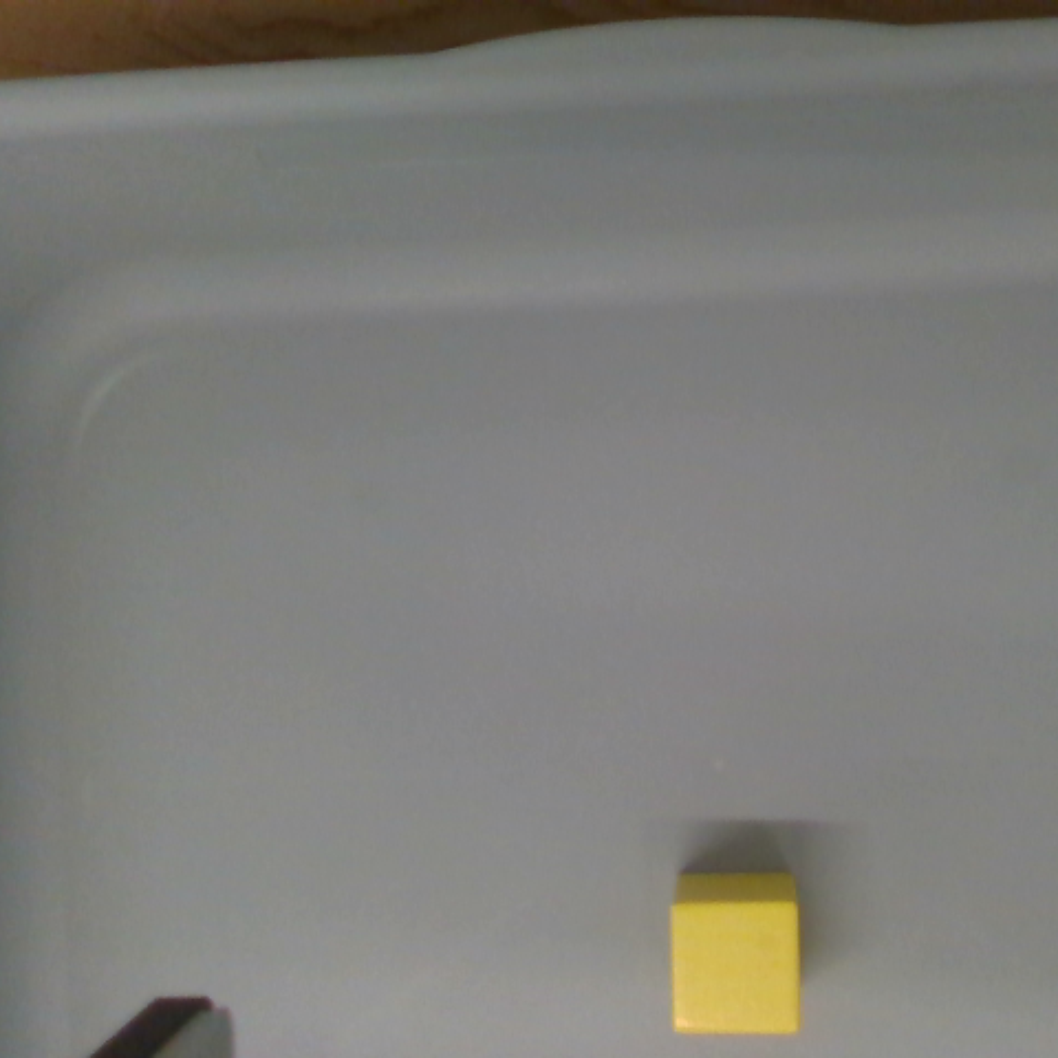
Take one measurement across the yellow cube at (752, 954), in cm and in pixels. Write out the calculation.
True size ≈ 4.2 cm
Opposite edges: (673, 954), (799, 954)
Size in pixels = 799 - 673 = 126 px
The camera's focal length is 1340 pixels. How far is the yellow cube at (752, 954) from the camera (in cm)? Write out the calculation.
Depth = focal length · true size / size in pixels = 1340 · 4.2 / 126 = 44.7 cm
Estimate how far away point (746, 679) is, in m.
0.506
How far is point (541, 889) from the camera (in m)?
0.507
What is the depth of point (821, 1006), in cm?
50.0
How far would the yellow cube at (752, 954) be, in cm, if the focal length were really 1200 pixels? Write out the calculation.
Depth = focal length · true size / size in pixels = 1200 · 4.2 / 126 = 40.0 cm
